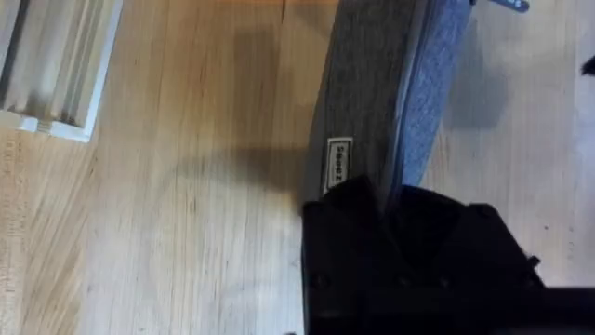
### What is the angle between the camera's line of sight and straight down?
5 degrees

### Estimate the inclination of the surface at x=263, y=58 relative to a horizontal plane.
0 degrees

